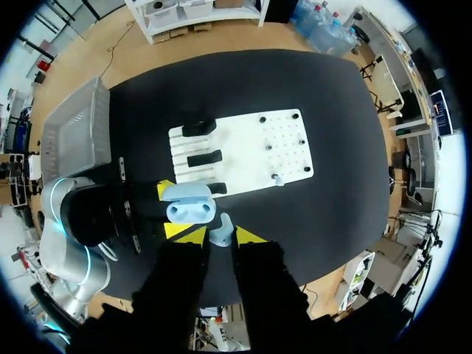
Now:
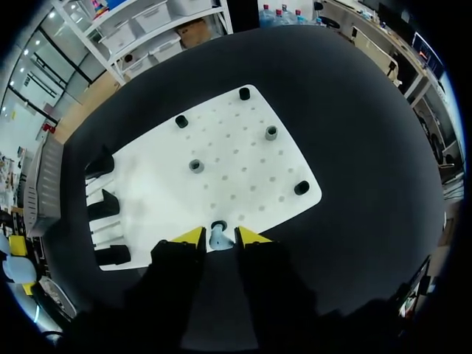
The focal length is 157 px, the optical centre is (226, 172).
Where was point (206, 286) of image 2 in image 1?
[259, 205]
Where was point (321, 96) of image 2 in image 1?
[328, 127]
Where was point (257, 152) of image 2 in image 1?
[293, 148]
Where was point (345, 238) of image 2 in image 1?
[318, 196]
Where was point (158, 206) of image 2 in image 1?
[244, 162]
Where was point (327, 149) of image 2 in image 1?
[321, 155]
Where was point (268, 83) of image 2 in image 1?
[305, 110]
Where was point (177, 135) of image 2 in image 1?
[258, 126]
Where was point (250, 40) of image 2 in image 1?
[302, 67]
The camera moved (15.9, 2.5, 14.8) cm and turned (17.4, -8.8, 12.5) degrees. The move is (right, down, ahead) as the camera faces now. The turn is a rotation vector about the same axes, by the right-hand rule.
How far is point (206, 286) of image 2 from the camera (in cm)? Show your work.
In image 1: (259, 205)
Lens distortion: too large to triangulate
Depth ≈ 12.4 cm
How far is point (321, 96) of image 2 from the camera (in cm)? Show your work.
In image 1: (328, 127)
Lens distortion: too large to triangulate
Depth ≈ 16.3 cm
